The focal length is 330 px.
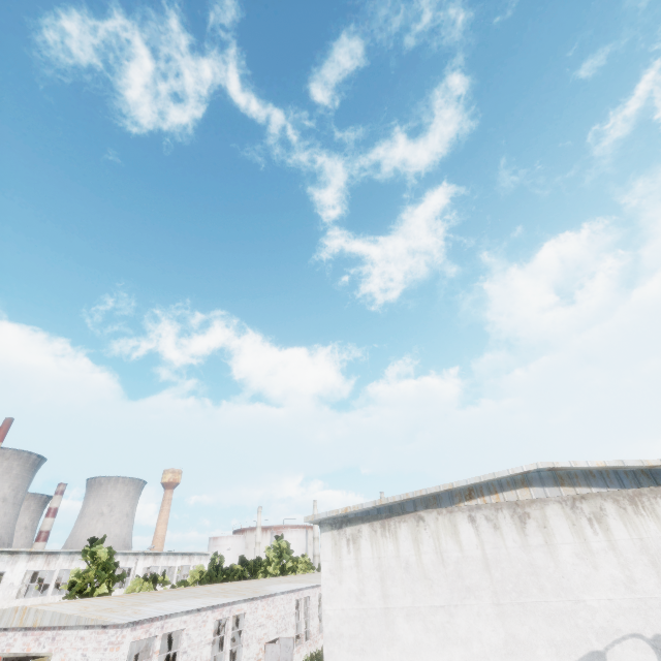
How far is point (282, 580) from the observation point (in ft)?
113

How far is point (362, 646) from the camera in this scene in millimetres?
10617

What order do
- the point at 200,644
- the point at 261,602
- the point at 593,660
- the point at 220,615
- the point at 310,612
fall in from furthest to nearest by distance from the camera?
the point at 310,612 > the point at 261,602 > the point at 220,615 > the point at 200,644 > the point at 593,660

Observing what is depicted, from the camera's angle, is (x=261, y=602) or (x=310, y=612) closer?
(x=261, y=602)

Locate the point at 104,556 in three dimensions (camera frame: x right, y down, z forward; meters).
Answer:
(-20.68, 20.68, 30.28)

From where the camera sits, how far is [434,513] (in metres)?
11.9

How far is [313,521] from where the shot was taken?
41.8 ft

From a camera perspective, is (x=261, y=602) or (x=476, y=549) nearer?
(x=476, y=549)

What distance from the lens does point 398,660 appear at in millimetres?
10172

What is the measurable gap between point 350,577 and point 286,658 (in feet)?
67.5

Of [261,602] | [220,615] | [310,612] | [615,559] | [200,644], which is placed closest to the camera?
[615,559]

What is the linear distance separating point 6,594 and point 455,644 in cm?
5137

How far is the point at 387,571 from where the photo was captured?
37.6 feet

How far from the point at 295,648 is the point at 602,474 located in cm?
2962

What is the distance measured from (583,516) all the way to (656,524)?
1.86 metres

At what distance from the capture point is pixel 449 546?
11273 mm

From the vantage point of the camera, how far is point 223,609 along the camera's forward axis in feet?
66.9

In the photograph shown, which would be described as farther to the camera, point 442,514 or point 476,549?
point 442,514

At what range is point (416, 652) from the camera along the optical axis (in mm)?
10141

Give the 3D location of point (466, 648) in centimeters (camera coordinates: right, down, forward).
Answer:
(405, 947, 985)

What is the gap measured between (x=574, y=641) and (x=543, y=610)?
2.81 feet

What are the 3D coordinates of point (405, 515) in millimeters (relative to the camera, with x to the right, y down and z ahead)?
(2758, 6828, 12172)

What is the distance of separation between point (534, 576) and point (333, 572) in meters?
6.54
